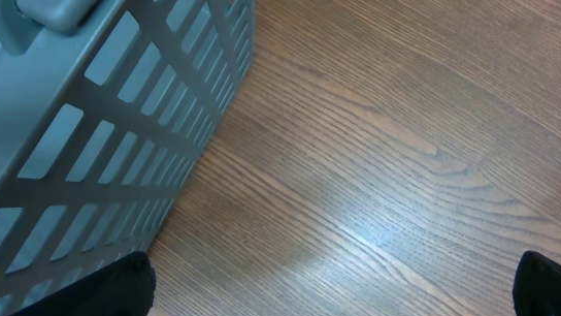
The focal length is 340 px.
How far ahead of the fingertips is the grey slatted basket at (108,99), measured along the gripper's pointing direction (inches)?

Approx. 1.6 in.

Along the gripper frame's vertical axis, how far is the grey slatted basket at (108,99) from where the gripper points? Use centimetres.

Go 3.8 cm up.

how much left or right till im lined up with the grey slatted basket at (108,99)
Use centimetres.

Best guess: 7.2 cm left.

